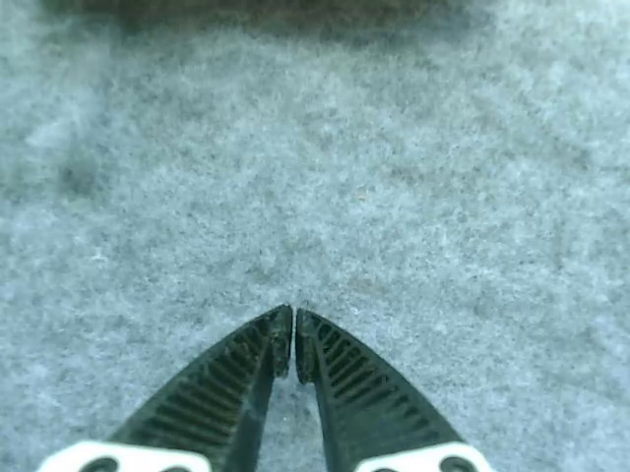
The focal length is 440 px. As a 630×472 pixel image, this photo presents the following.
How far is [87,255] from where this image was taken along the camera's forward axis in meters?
0.135

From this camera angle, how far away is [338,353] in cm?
10.6

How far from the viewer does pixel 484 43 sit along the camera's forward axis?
15.0 centimetres

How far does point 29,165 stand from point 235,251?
6.9 centimetres

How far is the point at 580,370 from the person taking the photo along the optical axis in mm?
137

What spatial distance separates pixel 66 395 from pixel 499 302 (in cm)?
13.2

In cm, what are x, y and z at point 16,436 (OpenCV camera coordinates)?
(-8.9, 5.8, 12.7)

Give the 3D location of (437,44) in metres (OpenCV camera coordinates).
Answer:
(0.037, -0.064, 0.149)

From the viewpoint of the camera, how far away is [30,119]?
139 mm

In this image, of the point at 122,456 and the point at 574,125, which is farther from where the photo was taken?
the point at 574,125

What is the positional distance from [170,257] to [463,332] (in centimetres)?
9.3

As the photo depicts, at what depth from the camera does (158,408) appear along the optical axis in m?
0.085

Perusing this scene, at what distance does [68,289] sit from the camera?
0.133 metres

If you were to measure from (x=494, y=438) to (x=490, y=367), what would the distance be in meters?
0.020

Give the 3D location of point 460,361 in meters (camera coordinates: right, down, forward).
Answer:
(0.041, 0.038, 0.135)

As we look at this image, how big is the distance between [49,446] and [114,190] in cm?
7.7

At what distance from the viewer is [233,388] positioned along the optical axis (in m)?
0.092

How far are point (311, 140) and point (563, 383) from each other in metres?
0.108

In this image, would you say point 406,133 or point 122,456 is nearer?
point 122,456

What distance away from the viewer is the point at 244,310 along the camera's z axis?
0.443ft
